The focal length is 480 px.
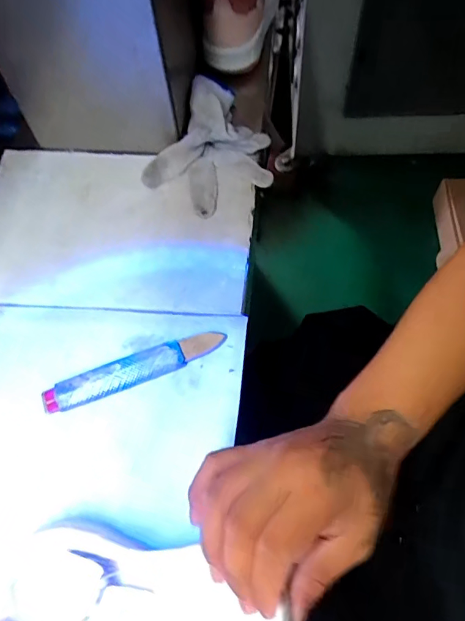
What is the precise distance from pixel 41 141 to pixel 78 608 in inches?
18.41

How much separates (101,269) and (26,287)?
76mm

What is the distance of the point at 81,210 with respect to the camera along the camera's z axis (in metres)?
0.50

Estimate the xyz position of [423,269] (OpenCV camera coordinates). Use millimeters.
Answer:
(527, -112, 1315)

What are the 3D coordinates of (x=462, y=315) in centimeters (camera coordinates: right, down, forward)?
(17.3, 0.3, 35.8)

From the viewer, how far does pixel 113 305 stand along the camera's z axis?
46.3 centimetres

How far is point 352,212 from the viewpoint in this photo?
1358mm

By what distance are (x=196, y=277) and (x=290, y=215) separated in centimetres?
93.5

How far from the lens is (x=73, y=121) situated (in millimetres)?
525

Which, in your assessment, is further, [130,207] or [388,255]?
[388,255]

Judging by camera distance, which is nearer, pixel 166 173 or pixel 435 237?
pixel 166 173

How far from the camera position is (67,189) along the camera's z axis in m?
0.52

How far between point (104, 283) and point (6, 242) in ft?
0.38

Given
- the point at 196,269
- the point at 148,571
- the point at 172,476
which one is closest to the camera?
the point at 148,571

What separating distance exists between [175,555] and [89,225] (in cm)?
32.5

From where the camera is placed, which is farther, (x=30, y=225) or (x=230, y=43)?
(x=230, y=43)

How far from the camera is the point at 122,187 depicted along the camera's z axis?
505 millimetres

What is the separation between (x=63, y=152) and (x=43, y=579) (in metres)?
0.43

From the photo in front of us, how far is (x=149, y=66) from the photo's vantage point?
0.45 metres

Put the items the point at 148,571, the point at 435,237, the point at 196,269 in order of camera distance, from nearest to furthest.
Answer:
the point at 148,571, the point at 196,269, the point at 435,237

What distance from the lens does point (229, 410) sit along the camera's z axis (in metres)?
0.41

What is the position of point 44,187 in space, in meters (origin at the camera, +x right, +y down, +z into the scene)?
(-0.206, -0.134, 0.522)

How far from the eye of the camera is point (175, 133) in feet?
1.70
